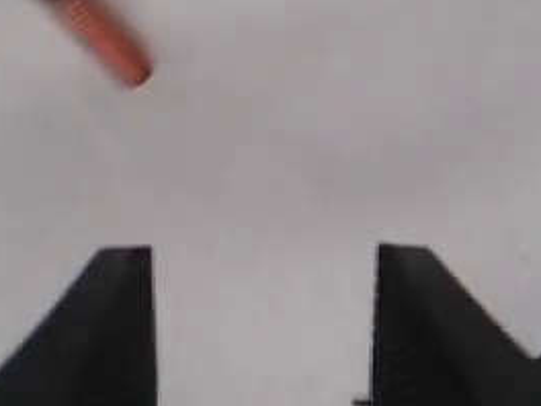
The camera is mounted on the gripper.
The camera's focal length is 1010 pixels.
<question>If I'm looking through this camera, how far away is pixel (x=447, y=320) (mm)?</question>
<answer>99</answer>
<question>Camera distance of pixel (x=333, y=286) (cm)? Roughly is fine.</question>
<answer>27</answer>
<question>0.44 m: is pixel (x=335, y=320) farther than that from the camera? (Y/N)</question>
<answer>N</answer>
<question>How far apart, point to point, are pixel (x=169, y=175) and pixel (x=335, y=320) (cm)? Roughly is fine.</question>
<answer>7</answer>
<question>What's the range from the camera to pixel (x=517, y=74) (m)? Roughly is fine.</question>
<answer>0.26</answer>
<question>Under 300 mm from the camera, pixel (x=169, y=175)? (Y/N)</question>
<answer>Y</answer>
